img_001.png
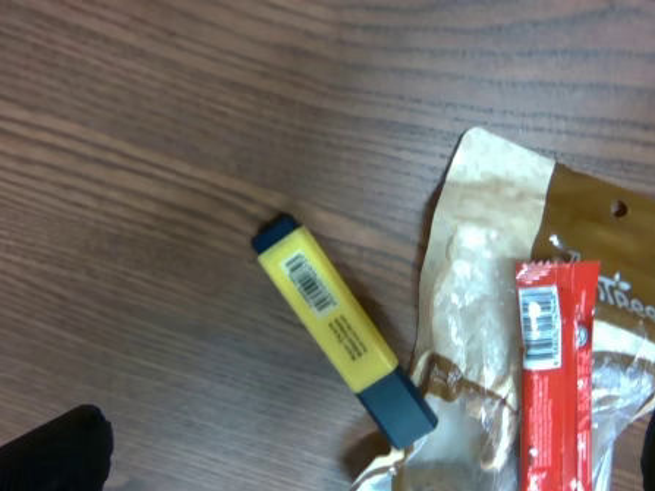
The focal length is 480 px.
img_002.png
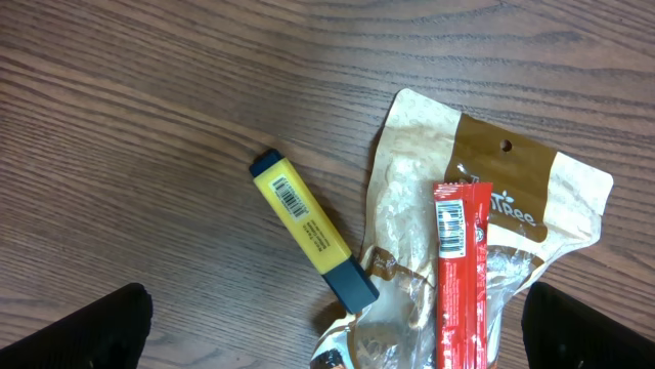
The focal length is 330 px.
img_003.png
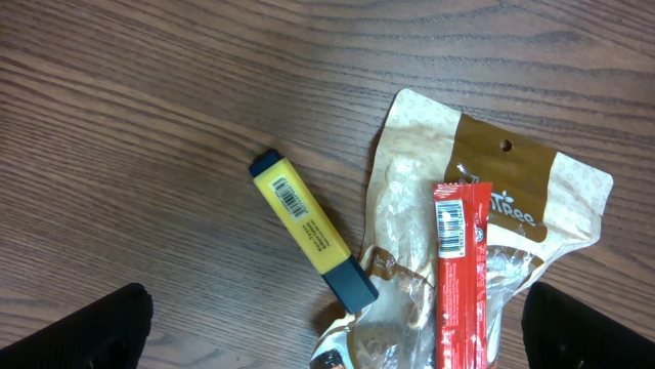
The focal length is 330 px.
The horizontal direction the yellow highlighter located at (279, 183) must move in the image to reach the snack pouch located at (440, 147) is right.
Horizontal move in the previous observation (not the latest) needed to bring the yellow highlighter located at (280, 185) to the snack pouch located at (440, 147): right.
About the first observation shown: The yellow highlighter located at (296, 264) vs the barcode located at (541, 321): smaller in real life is the barcode.
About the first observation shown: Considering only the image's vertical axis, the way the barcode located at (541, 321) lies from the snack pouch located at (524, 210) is down.
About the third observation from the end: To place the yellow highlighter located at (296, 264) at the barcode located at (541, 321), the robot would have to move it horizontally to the right in the image.
